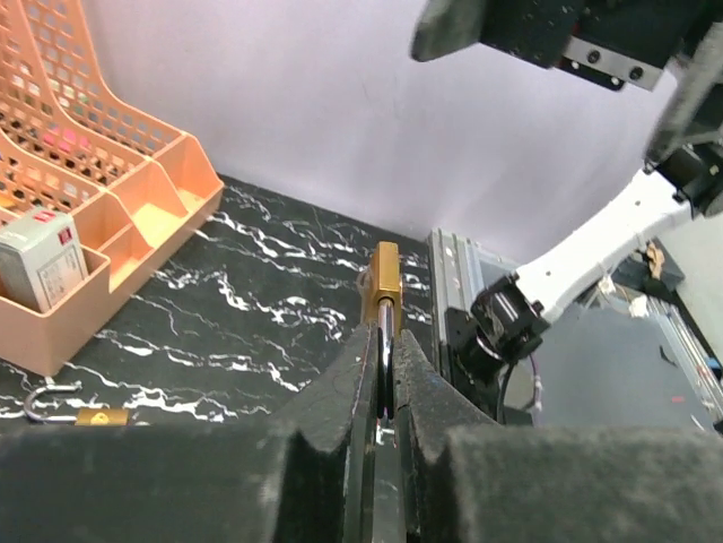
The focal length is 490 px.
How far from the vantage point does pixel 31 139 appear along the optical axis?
61.5cm

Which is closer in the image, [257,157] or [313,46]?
[313,46]

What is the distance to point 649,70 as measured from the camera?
0.679 feet

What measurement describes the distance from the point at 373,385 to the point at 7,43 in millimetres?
644

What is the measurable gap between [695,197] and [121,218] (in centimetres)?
60.0

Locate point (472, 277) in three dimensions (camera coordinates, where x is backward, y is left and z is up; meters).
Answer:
(-0.808, -0.187, -0.011)

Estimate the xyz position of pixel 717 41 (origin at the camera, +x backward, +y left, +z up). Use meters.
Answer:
(-0.146, -0.113, 0.073)

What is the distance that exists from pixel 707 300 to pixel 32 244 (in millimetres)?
2997

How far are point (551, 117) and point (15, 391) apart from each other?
0.73 meters

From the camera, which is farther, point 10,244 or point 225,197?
point 225,197

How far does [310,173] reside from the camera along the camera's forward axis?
0.80 m

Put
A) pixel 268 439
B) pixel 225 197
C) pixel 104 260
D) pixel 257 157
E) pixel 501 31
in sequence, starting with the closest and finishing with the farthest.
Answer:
pixel 268 439
pixel 501 31
pixel 104 260
pixel 225 197
pixel 257 157

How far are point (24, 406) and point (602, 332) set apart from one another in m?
0.83

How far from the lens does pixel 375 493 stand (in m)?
0.49

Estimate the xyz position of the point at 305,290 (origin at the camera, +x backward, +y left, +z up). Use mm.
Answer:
(-655, 73, -25)

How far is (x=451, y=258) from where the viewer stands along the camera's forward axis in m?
0.82

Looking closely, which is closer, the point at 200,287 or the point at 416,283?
the point at 200,287

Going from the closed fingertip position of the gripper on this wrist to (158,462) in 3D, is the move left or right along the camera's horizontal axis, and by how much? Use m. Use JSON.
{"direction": "left", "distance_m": 0.021}

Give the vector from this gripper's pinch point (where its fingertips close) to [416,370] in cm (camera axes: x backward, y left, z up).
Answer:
(4.4, -0.5, -0.2)

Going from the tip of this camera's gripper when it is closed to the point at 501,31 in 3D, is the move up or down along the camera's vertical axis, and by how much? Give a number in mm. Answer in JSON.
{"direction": "up", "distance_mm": 129}

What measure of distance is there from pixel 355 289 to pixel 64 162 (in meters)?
0.40

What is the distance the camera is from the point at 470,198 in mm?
819

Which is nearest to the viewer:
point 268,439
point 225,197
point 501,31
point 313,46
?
point 268,439

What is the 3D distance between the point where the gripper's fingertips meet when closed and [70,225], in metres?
0.38

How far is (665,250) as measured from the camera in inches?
111.13

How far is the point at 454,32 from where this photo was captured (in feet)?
0.62

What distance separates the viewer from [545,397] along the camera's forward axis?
671 mm
